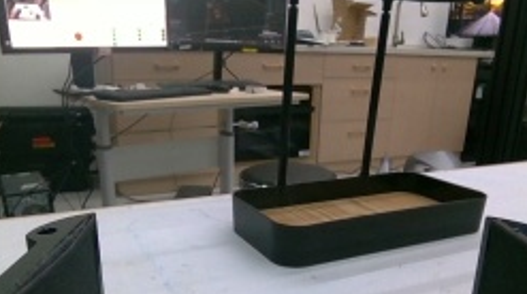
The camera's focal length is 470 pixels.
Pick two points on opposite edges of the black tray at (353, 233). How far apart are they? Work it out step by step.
Actual size ≈ 19.9 cm
Edges: (237, 232), (483, 204)
Size in the image = sqrt((483 - 237)^2 + (232 - 204)^2) = 248 px
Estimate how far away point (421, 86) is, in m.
3.293
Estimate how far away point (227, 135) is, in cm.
208.2
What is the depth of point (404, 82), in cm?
322.1
